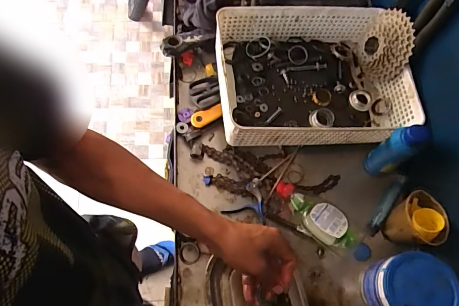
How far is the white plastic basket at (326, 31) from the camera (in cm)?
62.0
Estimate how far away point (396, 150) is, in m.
0.559
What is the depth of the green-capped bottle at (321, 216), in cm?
59.4
